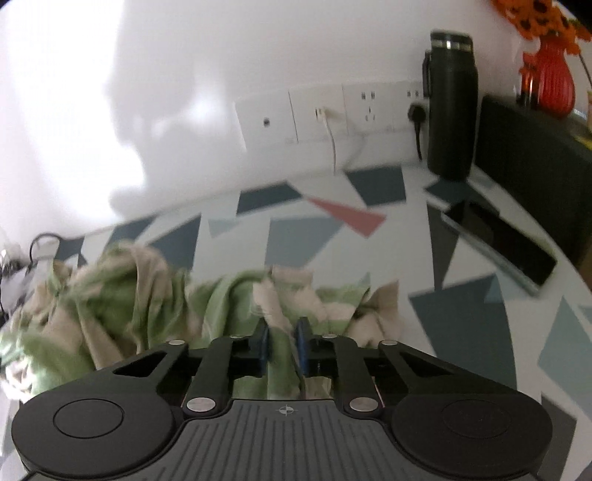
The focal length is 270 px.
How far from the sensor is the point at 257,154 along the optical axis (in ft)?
1.482

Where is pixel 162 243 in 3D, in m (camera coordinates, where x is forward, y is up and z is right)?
(0.415, 0.018, -0.194)

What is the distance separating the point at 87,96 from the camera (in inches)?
13.04

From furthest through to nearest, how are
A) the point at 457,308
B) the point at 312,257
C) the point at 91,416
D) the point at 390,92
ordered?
the point at 390,92 → the point at 312,257 → the point at 457,308 → the point at 91,416

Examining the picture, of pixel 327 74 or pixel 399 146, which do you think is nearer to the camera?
pixel 327 74

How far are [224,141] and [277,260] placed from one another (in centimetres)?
23.8

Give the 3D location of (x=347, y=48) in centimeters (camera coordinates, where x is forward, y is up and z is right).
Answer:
(34.0, 32.8, 10.3)

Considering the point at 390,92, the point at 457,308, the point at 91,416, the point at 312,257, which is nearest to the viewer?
the point at 91,416

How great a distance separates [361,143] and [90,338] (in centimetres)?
47.9

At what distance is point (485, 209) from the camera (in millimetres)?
316

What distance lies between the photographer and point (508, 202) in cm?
33.6

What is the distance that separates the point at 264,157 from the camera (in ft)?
1.497

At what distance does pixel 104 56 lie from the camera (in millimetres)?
292

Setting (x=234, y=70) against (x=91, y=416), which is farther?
(x=234, y=70)

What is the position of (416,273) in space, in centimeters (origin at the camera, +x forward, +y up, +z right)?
(28.0, -2.2, 14.8)

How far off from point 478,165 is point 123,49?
675 millimetres

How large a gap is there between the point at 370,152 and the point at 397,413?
484 mm

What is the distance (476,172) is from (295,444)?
0.550m

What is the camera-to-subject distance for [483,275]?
25.6cm

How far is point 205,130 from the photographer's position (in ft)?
1.362

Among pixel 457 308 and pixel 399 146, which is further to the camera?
pixel 399 146

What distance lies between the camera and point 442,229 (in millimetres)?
322

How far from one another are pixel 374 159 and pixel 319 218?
0.626ft
